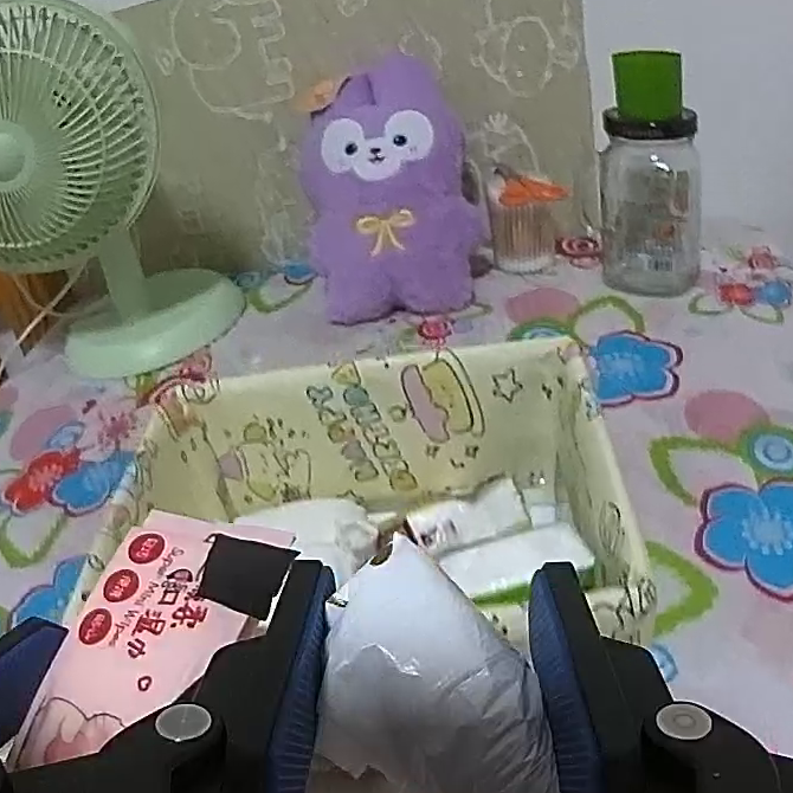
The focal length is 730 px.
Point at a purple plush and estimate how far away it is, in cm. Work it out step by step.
Pixel: (380, 163)
Edge pixels: (307, 196), (461, 177)
Apparent size = sqrt((461 - 307)**2 + (196 - 177)**2) = 155 px
Physical size ~ 12.4 cm
Depth = focal length * physical size / apparent size = 730 * 12.4 / 155 = 58.4 cm
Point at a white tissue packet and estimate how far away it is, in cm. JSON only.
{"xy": [433, 703], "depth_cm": 9.7}
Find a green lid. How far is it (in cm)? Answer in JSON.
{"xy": [644, 72], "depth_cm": 46.2}
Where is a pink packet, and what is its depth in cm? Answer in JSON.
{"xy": [143, 633], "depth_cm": 12.9}
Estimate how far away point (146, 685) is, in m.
0.121
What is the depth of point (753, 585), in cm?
30.9
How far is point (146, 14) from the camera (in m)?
0.565
